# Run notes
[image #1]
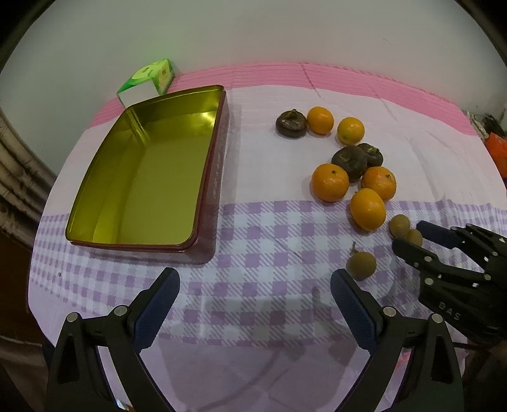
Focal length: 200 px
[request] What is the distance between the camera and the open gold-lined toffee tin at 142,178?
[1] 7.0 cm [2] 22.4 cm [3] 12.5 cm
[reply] 2
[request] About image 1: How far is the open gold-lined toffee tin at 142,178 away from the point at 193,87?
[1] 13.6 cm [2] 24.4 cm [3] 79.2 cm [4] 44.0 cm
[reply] 2
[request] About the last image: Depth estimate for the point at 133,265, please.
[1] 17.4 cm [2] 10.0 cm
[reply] 1
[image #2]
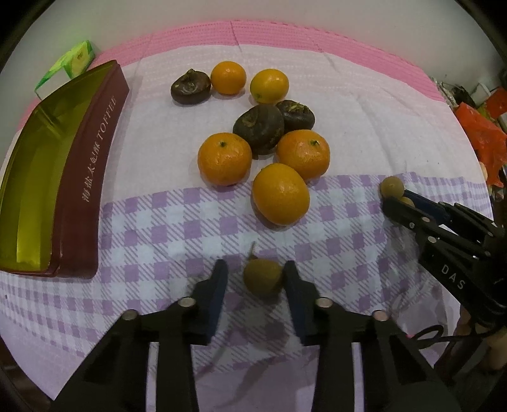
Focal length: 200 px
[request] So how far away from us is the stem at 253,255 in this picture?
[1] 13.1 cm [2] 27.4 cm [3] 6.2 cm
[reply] 1
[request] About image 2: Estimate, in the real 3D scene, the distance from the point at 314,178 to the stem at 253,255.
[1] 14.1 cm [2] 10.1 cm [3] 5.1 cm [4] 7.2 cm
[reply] 4
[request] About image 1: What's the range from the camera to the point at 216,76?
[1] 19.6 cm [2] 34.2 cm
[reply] 2
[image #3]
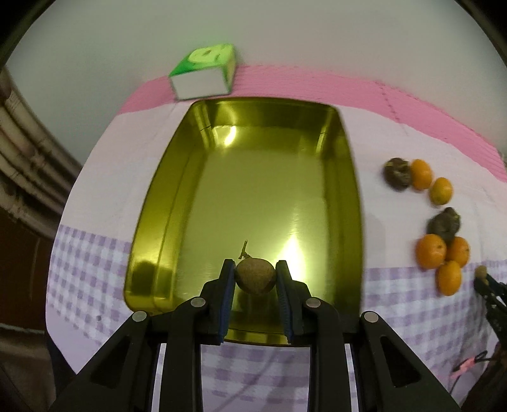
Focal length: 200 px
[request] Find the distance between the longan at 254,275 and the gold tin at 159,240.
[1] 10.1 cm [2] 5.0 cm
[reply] 1
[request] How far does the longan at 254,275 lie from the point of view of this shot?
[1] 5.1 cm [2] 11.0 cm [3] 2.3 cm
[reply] 2
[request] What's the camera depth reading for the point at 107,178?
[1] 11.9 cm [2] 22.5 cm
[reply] 2
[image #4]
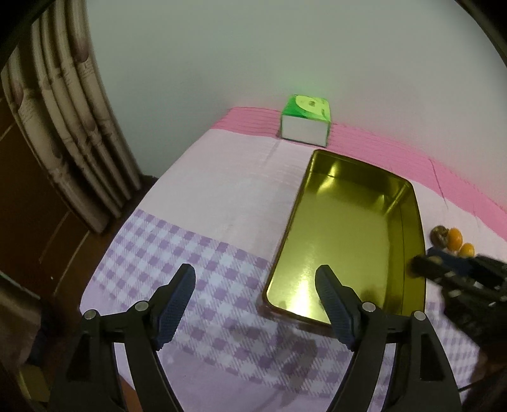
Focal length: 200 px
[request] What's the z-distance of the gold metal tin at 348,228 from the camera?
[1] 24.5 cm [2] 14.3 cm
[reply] 1
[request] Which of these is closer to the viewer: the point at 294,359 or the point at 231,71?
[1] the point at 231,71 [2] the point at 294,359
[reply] 2
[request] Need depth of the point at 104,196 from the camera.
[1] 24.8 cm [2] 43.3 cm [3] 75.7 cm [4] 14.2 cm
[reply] 3
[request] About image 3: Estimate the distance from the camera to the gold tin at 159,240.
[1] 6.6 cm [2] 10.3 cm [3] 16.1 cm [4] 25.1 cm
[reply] 3
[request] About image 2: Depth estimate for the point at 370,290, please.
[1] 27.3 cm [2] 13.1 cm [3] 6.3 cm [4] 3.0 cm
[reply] 2
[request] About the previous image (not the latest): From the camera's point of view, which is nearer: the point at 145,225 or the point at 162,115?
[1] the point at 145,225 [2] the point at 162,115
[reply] 1
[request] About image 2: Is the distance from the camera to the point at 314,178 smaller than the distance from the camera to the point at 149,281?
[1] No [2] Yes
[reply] 1
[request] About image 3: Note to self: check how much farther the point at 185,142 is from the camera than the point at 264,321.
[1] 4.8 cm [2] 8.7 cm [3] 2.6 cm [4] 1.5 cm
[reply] 1
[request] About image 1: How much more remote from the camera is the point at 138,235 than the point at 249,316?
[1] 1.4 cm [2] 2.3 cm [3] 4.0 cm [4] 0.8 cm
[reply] 3
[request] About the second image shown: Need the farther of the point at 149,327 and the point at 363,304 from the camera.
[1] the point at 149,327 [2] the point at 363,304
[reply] 2
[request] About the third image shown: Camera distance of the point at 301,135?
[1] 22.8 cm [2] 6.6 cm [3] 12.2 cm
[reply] 1
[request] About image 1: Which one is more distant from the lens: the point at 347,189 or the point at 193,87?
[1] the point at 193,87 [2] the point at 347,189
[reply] 1
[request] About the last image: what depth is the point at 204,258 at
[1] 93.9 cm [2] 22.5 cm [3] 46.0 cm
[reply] 2
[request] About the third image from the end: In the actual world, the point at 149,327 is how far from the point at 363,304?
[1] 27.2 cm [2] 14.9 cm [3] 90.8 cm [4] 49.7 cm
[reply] 2
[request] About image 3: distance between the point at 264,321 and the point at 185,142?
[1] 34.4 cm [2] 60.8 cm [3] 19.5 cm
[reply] 3
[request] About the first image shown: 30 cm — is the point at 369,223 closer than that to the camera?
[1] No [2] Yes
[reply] 2
